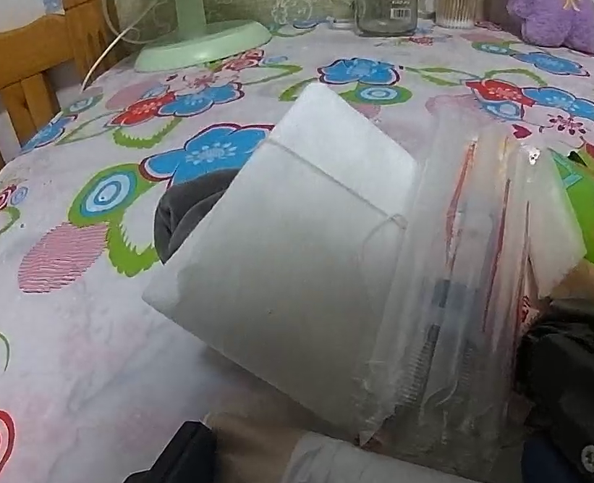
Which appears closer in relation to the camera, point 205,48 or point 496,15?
point 205,48

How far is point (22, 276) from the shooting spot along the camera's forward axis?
20.2 cm

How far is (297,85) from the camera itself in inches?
13.98

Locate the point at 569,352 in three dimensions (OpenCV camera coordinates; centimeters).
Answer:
(5.6, 2.2, 7.7)

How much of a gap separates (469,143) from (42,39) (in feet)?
2.269

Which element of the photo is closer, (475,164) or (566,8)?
(475,164)

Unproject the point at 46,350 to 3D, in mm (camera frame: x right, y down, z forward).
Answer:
(-104, 40, 159)

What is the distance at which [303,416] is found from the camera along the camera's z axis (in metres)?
0.124

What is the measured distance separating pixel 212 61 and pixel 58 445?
0.434 meters

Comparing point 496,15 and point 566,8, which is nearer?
point 566,8

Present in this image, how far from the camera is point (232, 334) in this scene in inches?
3.97

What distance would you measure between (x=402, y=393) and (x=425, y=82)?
1.007 feet

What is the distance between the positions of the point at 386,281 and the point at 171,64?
45.0cm

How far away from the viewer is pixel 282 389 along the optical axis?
0.358 feet

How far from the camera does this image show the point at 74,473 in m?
0.115

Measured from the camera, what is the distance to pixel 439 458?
9.6 centimetres

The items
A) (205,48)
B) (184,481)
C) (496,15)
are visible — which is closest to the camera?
(184,481)

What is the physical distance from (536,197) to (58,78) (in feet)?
2.419

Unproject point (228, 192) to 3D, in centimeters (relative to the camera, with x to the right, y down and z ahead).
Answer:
(-1.7, -1.2, 11.0)

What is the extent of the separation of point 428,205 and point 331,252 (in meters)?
0.028

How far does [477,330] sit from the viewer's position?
9.7cm

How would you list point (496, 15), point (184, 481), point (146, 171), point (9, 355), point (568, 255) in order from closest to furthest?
point (184, 481) < point (568, 255) < point (9, 355) < point (146, 171) < point (496, 15)

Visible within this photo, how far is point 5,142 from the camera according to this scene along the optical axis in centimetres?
68.1
